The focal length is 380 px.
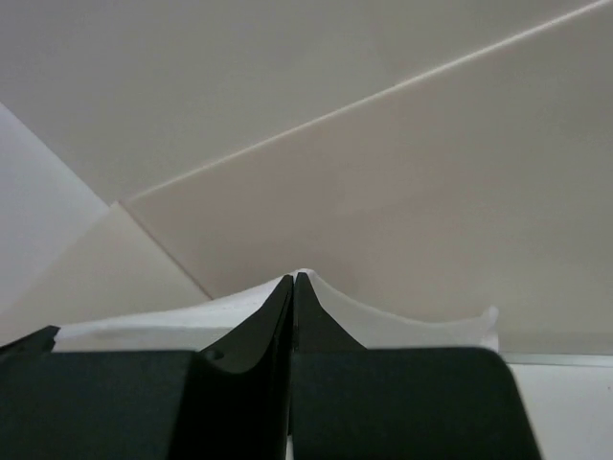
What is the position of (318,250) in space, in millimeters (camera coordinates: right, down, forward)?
(19, 32, 703)

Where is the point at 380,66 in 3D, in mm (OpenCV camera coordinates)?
(86, -197, 443)

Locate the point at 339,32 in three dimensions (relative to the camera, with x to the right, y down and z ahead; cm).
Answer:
(3.6, -23.2, 43.2)

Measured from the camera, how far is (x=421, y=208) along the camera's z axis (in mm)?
548

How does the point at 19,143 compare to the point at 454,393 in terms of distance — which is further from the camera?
the point at 19,143

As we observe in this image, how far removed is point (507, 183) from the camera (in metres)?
0.471

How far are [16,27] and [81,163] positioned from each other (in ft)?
0.879

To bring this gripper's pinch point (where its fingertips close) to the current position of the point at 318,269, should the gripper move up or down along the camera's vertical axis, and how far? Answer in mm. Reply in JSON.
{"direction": "down", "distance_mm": 52}

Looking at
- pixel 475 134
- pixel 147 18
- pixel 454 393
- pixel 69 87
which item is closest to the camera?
pixel 454 393

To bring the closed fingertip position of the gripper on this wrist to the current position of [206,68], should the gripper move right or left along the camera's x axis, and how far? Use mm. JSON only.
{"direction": "left", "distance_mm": 140}

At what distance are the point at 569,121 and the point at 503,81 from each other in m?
0.082

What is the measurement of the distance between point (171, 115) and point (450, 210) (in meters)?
0.464

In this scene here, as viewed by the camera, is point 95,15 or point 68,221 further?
point 68,221

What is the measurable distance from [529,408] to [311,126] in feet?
1.894

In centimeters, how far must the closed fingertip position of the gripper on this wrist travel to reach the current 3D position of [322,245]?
54.2

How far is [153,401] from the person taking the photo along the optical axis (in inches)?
1.23

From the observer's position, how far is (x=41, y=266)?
724 mm

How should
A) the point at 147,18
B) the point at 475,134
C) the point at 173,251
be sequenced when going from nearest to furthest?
1. the point at 475,134
2. the point at 147,18
3. the point at 173,251

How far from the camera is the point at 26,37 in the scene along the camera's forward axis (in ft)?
2.001

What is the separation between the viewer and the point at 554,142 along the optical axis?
16.44 inches

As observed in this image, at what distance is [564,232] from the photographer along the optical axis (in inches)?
19.26

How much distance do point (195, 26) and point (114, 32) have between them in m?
0.144

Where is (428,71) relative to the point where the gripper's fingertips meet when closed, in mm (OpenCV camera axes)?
(142, -203, 275)

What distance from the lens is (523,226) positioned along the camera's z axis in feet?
1.657

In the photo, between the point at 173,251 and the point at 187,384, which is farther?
the point at 173,251

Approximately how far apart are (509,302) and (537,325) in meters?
0.070

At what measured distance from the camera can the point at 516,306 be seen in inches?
24.07
